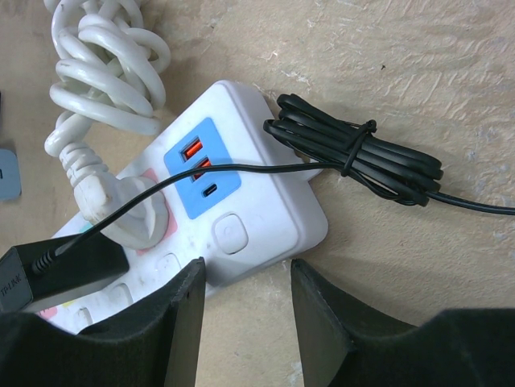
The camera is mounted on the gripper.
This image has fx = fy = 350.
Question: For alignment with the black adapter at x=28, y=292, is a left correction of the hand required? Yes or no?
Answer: yes

